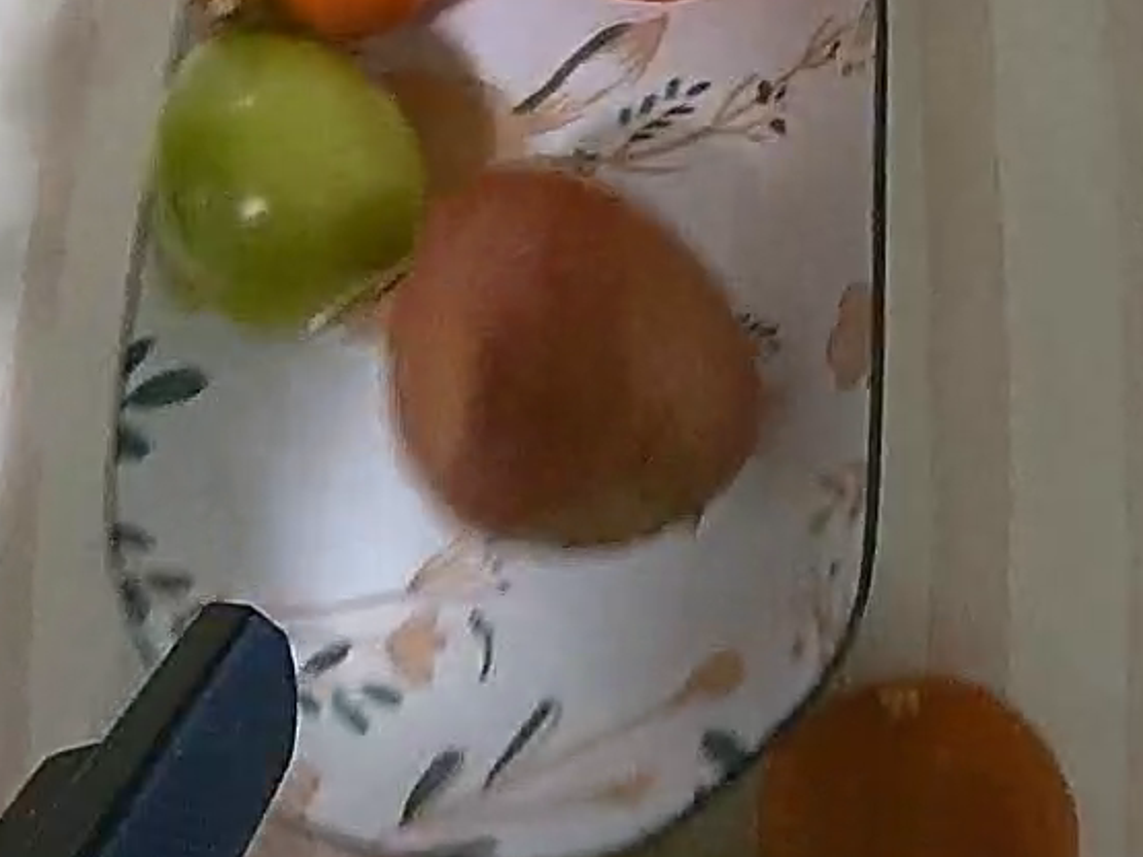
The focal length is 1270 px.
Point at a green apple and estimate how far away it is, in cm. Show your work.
Position in the image: (289, 178)
Edges: (260, 328), (317, 42)
Span in the image = √((317 - 260)² + (328 - 42)²) = 292 px
Real span ≈ 5.7 cm
Depth = focal length · real span / span in the image = 1270 · 5.7 / 292 = 24.8 cm
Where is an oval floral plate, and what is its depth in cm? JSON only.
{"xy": [855, 194], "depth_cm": 24.2}
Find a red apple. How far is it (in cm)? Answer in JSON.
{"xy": [571, 363], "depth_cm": 19.2}
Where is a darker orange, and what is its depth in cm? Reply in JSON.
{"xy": [917, 827], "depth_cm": 18.7}
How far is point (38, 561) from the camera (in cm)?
26.9
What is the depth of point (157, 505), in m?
0.24
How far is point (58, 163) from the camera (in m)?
0.29
